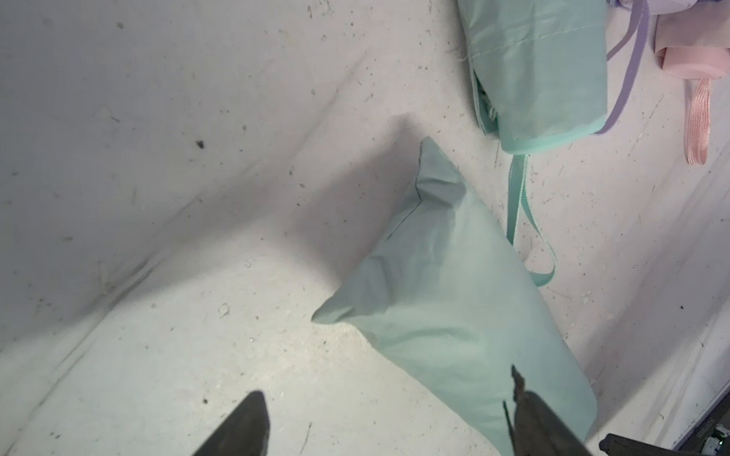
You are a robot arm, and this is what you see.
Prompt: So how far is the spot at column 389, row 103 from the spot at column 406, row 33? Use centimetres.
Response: Straight line: 2.8 cm.

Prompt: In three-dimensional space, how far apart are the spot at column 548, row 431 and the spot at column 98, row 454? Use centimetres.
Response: Around 14.1 cm.

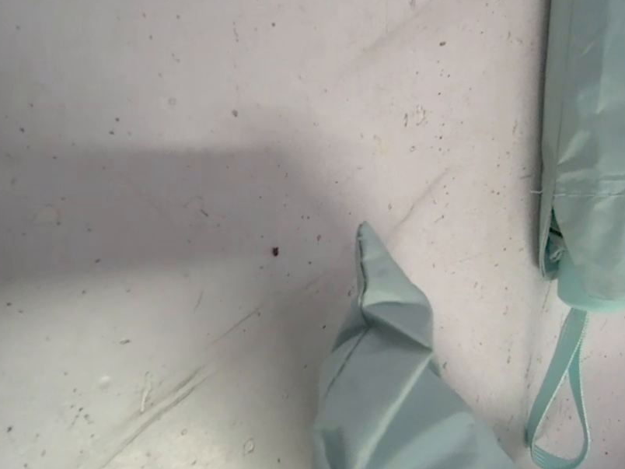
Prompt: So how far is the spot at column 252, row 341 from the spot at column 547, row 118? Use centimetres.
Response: Straight line: 13.5 cm.

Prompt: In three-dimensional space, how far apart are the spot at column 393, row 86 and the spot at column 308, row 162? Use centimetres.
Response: Around 3.8 cm.

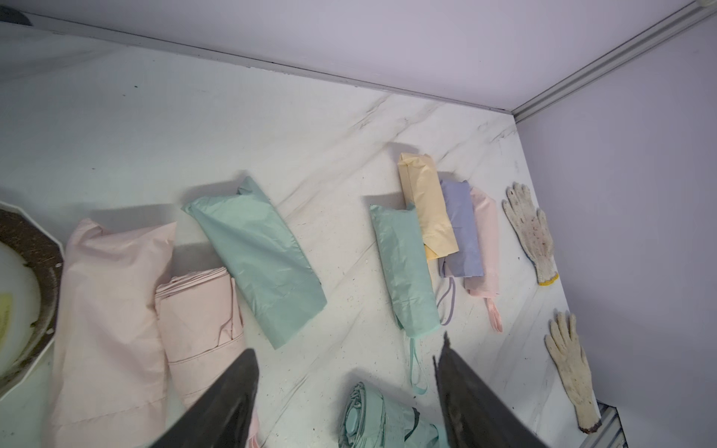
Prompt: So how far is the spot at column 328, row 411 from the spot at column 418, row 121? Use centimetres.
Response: Straight line: 46.4 cm.

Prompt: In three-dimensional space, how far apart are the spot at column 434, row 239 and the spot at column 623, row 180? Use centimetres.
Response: Around 50.4 cm.

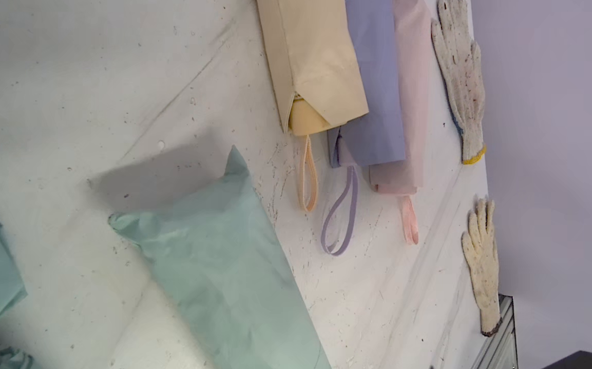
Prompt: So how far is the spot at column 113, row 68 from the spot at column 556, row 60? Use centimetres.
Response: Straight line: 61.5 cm.

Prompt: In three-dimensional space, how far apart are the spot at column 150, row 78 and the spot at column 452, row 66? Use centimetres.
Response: Around 41.1 cm.

